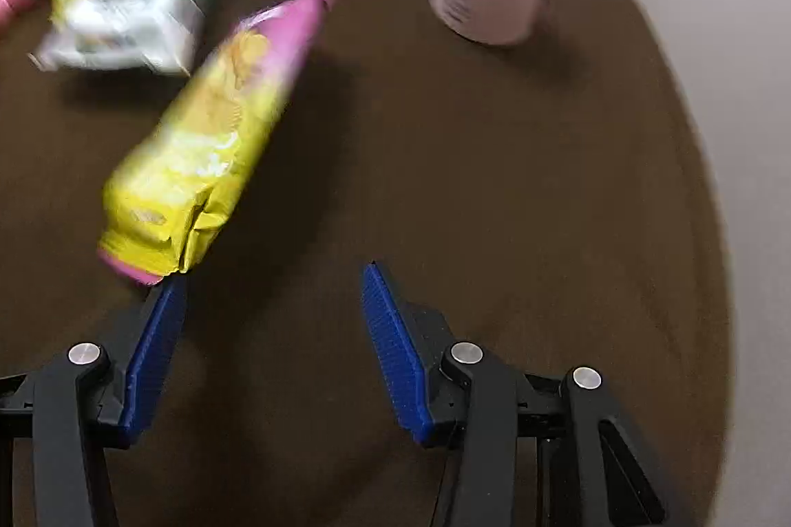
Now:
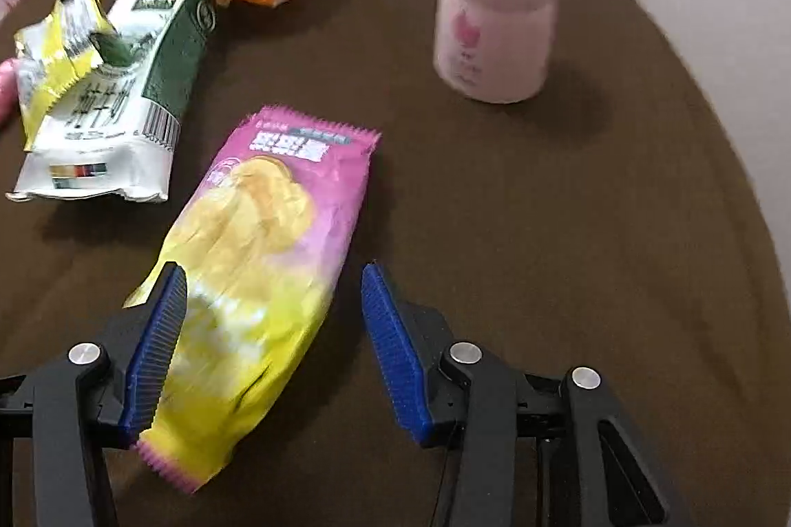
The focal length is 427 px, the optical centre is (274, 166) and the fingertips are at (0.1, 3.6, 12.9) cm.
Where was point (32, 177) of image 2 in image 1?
[57, 44]
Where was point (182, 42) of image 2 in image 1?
out of view
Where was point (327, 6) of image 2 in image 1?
out of view
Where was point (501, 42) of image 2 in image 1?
out of view
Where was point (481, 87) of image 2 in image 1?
[469, 27]
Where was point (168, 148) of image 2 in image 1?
[191, 32]
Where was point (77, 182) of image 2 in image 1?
[103, 51]
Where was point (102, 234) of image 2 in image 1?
[116, 103]
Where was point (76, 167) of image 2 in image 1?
[103, 38]
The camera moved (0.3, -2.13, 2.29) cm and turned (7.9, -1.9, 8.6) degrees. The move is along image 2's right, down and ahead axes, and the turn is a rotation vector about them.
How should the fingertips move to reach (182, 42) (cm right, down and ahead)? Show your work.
Match in image 1: out of view, so can't triangulate
Depth ≈ 19.6 cm
Right of the camera ≈ -4.4 cm
Down from the camera ≈ -6.0 cm
From the fingertips = (right, down, depth) - fingertips = (-4.4, -6.0, 19.6) - (0.1, 3.6, 12.9) = (-4.5, -9.6, 6.7) cm
Between the fingers? no
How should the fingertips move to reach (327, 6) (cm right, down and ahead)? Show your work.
Match in image 1: out of view, so can't triangulate
Depth ≈ 22.6 cm
Right of the camera ≈ 3.0 cm
Down from the camera ≈ -9.0 cm
From the fingertips = (right, down, depth) - fingertips = (3.0, -9.0, 22.6) - (0.1, 3.6, 12.9) = (2.9, -12.6, 9.7) cm
Between the fingers? no
